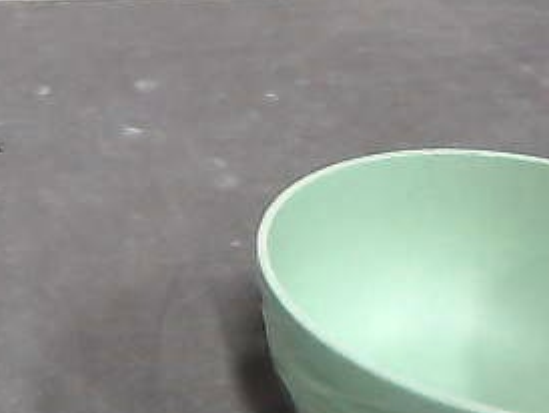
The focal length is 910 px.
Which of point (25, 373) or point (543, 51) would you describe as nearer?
point (25, 373)

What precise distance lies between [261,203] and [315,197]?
0.148 metres

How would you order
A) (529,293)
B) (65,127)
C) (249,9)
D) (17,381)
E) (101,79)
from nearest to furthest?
(17,381), (529,293), (65,127), (101,79), (249,9)

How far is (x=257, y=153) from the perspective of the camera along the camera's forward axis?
520 millimetres

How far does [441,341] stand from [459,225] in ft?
0.143

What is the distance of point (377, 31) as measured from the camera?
73.0 centimetres

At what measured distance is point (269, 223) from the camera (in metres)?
0.290

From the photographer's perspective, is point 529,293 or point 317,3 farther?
point 317,3

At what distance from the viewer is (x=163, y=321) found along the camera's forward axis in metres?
0.368

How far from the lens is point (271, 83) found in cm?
62.0

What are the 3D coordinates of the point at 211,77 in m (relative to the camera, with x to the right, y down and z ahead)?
(-0.043, -0.087, 0.622)

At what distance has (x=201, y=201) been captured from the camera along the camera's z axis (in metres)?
0.463

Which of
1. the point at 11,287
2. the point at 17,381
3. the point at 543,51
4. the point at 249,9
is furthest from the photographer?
the point at 249,9

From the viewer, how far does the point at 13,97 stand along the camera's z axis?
0.573 meters

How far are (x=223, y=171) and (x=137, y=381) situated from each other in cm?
18.6

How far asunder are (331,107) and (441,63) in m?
0.121

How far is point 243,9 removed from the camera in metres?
0.767

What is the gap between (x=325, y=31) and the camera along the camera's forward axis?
0.725 metres

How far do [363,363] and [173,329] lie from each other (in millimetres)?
148

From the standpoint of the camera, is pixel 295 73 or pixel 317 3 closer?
pixel 295 73

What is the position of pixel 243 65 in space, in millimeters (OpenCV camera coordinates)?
(-22, -98, 646)

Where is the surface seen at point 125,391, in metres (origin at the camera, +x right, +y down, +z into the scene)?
(-0.054, 0.068, 0.327)

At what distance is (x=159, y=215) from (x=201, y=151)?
8.1 cm
